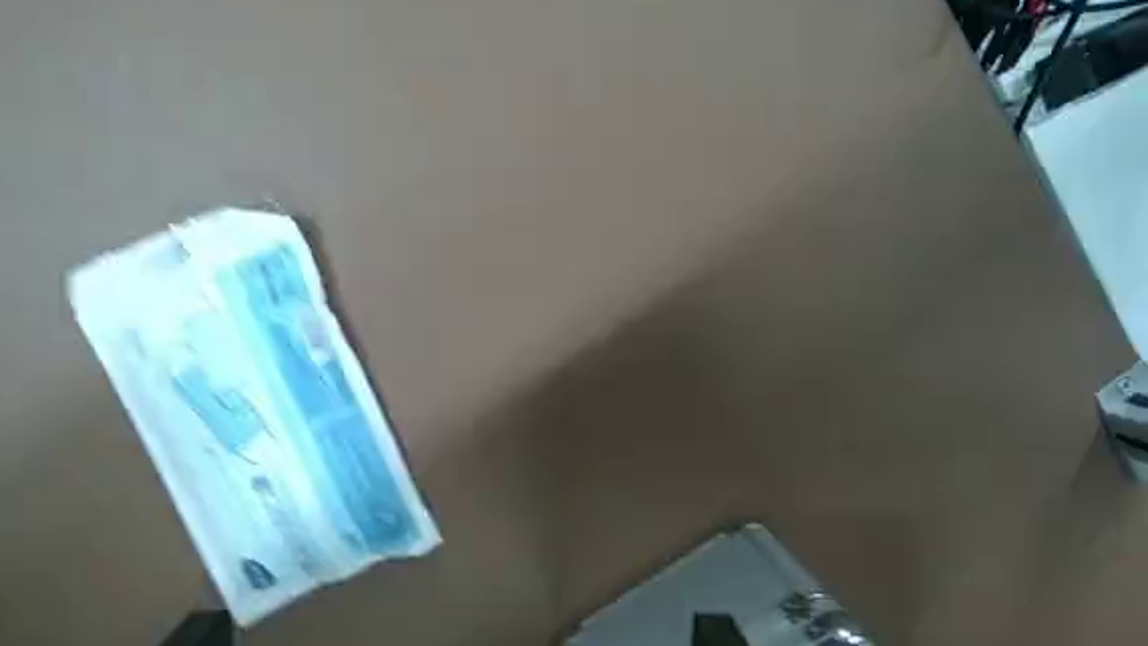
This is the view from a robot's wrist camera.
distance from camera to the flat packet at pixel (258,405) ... 47.6 centimetres
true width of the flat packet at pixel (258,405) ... 14.5 centimetres
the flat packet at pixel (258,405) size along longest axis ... 24.4 centimetres
